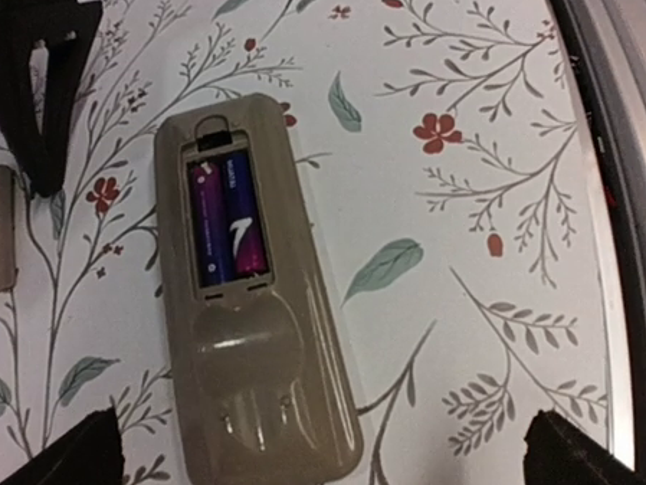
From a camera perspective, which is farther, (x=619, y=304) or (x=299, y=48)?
(x=299, y=48)

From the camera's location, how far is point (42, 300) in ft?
0.535

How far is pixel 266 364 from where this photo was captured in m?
0.125

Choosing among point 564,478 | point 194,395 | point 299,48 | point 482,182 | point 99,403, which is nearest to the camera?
point 564,478

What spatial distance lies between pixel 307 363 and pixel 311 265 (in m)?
0.029

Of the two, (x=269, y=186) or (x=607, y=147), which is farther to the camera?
(x=607, y=147)

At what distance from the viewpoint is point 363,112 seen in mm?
184

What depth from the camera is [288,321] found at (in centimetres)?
13.0

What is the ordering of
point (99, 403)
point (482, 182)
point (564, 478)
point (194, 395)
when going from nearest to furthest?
point (564, 478)
point (194, 395)
point (99, 403)
point (482, 182)

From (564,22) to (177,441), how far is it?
0.240 m

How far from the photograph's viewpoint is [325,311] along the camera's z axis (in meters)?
0.135

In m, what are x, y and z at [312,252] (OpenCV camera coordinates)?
(-0.003, 0.003, 0.143)

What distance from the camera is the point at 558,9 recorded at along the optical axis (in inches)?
8.09

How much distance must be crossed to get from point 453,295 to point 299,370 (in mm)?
56

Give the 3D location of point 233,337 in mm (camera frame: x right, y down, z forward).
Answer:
(-24, 26, 129)

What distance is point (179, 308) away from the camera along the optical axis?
13.7 cm

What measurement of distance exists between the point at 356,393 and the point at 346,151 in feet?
0.281

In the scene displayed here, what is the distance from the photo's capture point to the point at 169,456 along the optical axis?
13.8 cm

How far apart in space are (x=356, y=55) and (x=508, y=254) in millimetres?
105

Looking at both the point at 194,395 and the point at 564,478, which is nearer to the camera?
the point at 564,478

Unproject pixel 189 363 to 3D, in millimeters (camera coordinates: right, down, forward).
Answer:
(-37, 34, 129)

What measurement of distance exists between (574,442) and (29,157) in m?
0.184

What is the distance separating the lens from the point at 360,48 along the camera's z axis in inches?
7.83
